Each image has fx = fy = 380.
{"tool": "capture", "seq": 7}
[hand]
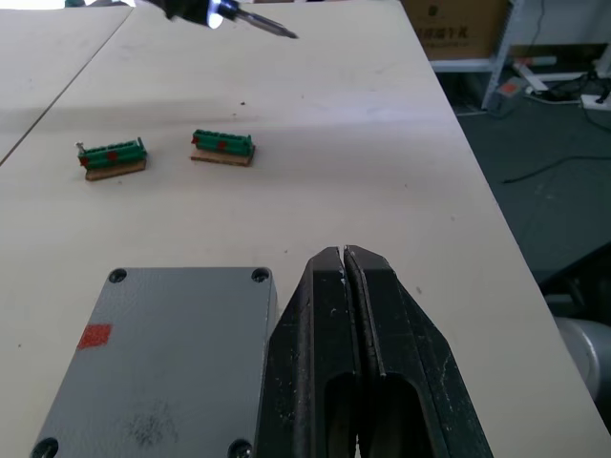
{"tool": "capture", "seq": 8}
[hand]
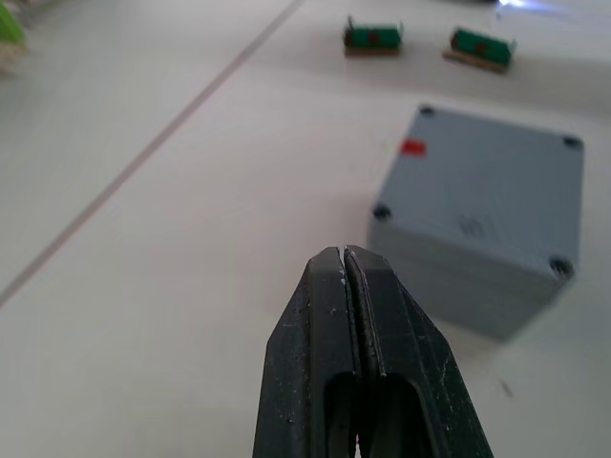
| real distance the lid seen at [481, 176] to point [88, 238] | 201 mm. |
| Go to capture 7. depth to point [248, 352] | 136 mm. |
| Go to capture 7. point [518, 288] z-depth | 218 mm. |
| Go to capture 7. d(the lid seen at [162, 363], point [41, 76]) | 409 mm. |
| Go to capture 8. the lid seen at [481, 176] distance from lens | 144 mm. |
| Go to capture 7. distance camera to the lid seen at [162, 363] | 135 mm. |
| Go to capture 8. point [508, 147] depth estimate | 154 mm. |
